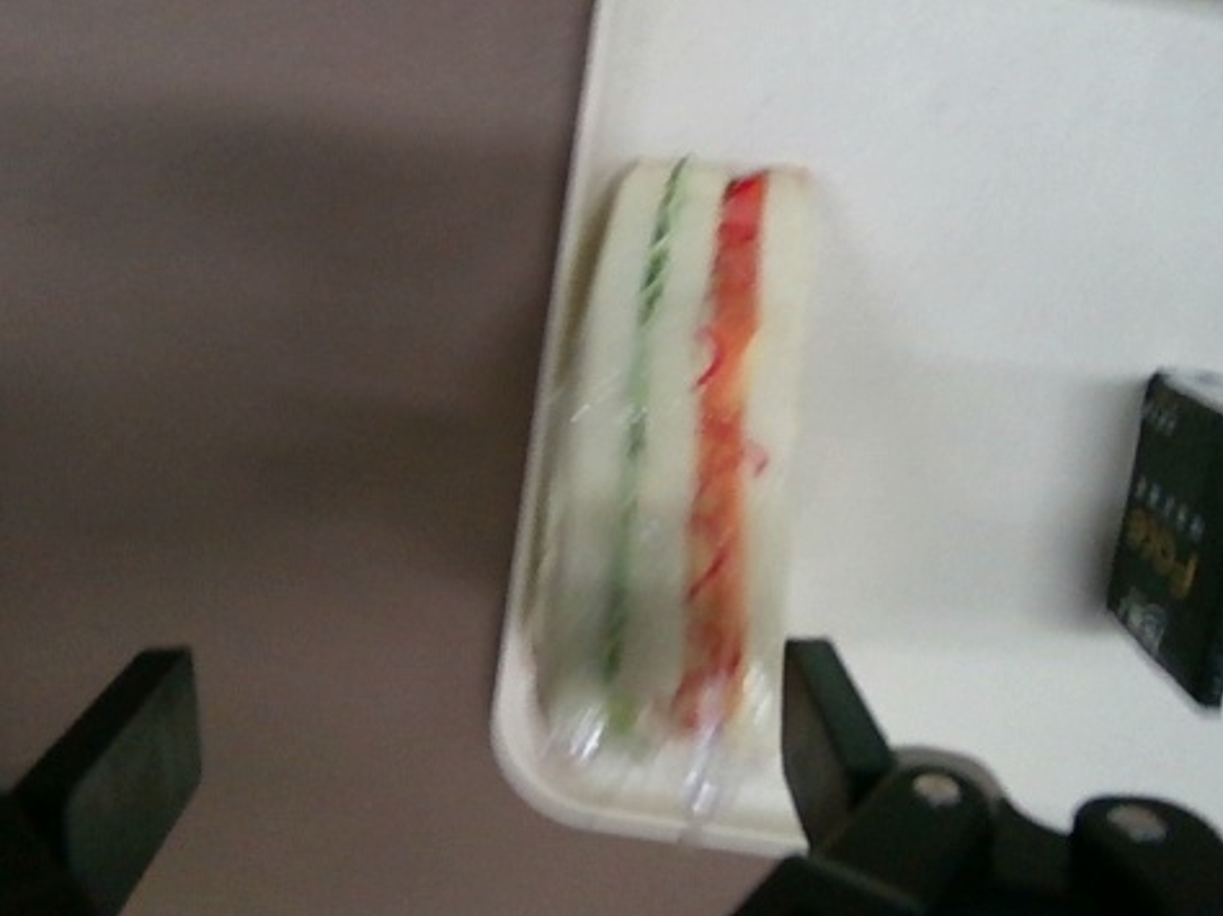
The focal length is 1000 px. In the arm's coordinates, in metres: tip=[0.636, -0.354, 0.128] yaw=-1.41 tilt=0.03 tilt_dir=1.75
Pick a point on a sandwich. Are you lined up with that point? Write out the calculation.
Sandwich: pixel (685, 465)
Spot straight below the gripper: (577, 516)
Offset right in the picture ~ 0.024 m
Offset up in the picture ~ 0.011 m
Picture right, in the arm's axes = (cos(yaw), sin(yaw)) = (cos(-1.41), sin(-1.41)) = (0.160, -0.987)
Picture up, in the arm's axes = (-sin(yaw), cos(yaw)) = (0.987, 0.160)
Move = offset right * picture right + offset up * picture up = 0.024 * (0.160, -0.987) + 0.011 * (0.987, 0.160) = (0.015, -0.022) m
New position = tip + move = (0.636, -0.354) + (0.015, -0.022) = (0.651, -0.376) m
Length of the move = sqrt(0.015**2 + (-0.022)**2) = 0.027 m
Lined up (within 0.02 m)? 0.027 >= 0.02, so no
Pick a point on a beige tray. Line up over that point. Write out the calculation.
Beige tray: pixel (1033, 132)
Spot straight below the gripper: (577, 516)
Offset right in the picture ~ 0.119 m
Offset up in the picture ~ 0.084 m
Picture right, in the arm's axes = (cos(yaw), sin(yaw)) = (cos(-1.41), sin(-1.41)) = (0.160, -0.987)
Picture up, in the arm's axes = (-sin(yaw), cos(yaw)) = (0.987, 0.160)
Move = offset right * picture right + offset up * picture up = 0.119 * (0.160, -0.987) + 0.084 * (0.987, 0.160) = (0.102, -0.104) m
New position = tip + move = (0.636, -0.354) + (0.102, -0.104) = (0.738, -0.458) m
Length of the move = sqrt(0.102**2 + (-0.104)**2) = 0.146 m
Already lined up (within 0.02 m)? 0.146 >= 0.02, so no
